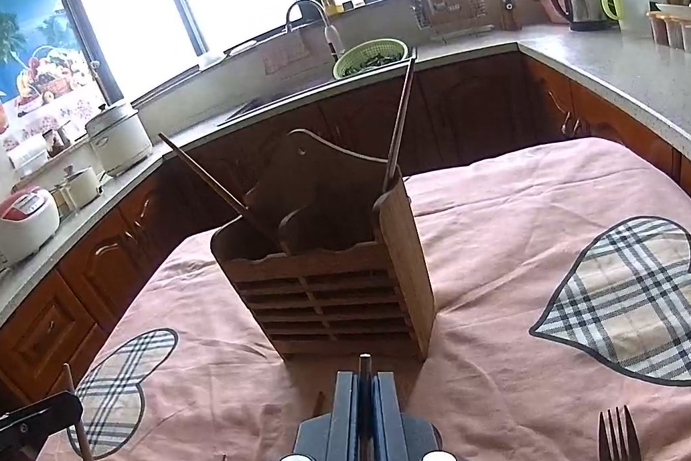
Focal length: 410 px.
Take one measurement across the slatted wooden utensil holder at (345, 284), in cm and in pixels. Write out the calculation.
True size ≈ 16.7 cm
Opposite edges: (321, 354), (325, 141)
Size in the image = √((325 - 321)² + (354 - 141)²) = 213 px
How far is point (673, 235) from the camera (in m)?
0.293
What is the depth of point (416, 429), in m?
0.094
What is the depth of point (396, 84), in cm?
118.4
